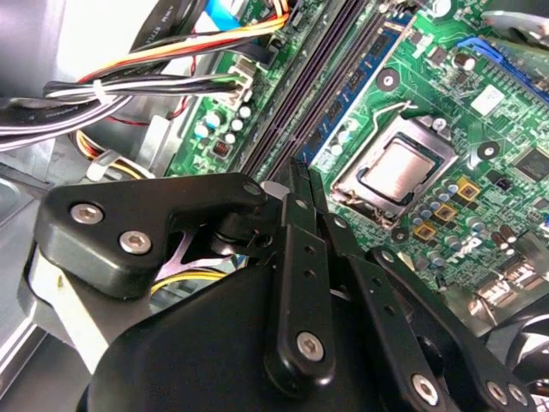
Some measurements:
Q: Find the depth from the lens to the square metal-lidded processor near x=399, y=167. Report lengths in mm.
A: 198mm
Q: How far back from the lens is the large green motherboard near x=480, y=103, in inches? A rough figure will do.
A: 7in
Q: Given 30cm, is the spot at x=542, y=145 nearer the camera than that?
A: yes
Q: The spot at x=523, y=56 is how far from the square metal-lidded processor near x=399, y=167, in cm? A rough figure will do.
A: 8cm
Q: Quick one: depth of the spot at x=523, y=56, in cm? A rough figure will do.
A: 13cm
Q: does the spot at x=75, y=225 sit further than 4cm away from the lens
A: yes
